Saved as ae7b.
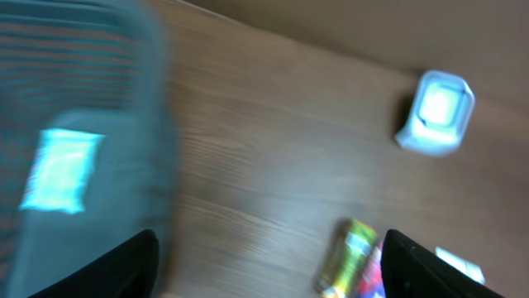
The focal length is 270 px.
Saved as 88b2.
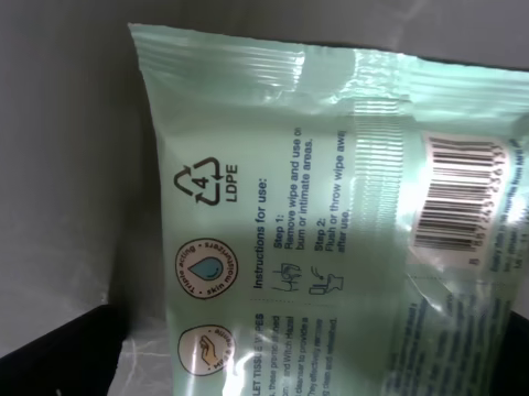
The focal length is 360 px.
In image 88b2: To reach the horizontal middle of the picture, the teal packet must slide left.
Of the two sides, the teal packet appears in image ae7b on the left.
